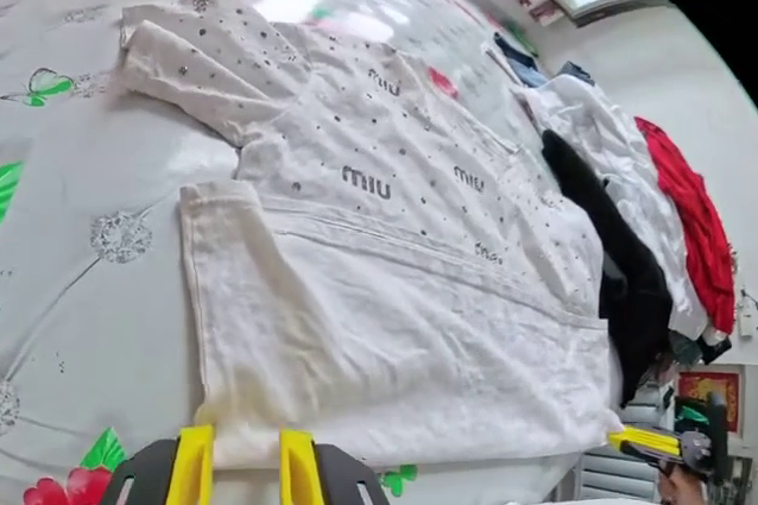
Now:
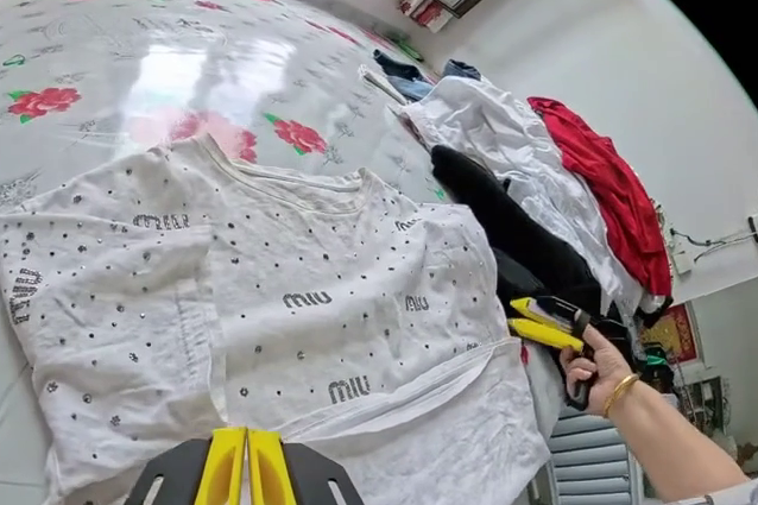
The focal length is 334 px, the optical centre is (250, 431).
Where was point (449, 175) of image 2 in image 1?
[556, 158]
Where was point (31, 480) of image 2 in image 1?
[195, 256]
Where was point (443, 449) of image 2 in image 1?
[536, 375]
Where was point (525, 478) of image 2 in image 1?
[588, 441]
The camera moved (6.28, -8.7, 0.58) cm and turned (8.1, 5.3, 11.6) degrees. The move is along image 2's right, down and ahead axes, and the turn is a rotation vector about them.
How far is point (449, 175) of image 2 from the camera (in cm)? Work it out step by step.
Same point in image 1: (556, 158)
Lens distortion: too large to triangulate
Depth ≈ 41.8 cm
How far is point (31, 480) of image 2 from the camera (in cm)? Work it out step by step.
Same point in image 1: (195, 256)
Lens distortion: too large to triangulate
Depth ≈ 16.2 cm
